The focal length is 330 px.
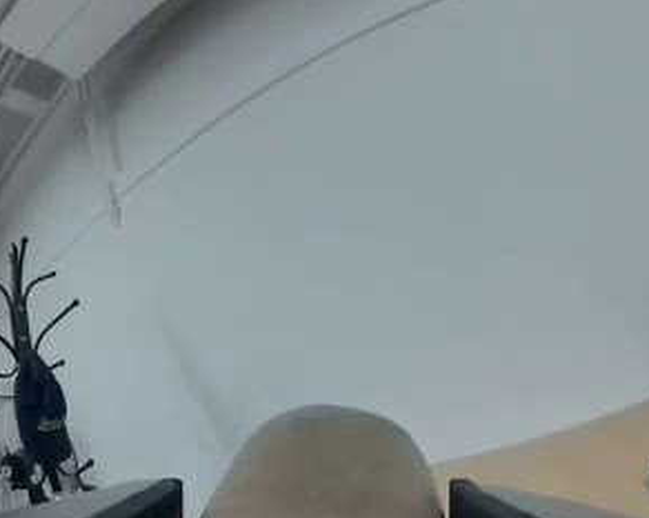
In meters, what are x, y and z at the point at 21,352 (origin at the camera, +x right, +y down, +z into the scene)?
(-0.942, 0.255, 0.796)

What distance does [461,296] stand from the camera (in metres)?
0.960

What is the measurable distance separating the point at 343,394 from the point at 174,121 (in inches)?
57.32

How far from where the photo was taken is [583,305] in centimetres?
82.9

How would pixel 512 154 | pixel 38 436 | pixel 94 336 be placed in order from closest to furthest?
pixel 38 436, pixel 512 154, pixel 94 336

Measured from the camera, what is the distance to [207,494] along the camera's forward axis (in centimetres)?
117.7

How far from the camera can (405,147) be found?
3.593 ft

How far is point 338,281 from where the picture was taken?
1105mm

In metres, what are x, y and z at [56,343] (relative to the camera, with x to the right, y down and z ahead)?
(-1.681, 0.476, 1.716)

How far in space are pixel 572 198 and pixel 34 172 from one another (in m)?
3.128

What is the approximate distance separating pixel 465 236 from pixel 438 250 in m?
0.089

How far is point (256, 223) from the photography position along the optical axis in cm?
125.8

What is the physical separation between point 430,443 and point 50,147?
112.98 inches

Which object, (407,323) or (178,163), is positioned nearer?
(407,323)

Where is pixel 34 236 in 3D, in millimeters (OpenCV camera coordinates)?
(-2037, -230, 1950)

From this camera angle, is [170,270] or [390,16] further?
[170,270]

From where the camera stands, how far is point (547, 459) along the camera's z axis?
659mm

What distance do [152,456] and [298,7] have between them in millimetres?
2170

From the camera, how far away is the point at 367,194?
1.117 meters

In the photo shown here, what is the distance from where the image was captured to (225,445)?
117.6 centimetres

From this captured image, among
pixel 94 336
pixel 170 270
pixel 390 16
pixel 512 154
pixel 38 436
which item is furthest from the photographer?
pixel 94 336

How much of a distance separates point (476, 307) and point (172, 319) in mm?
1185
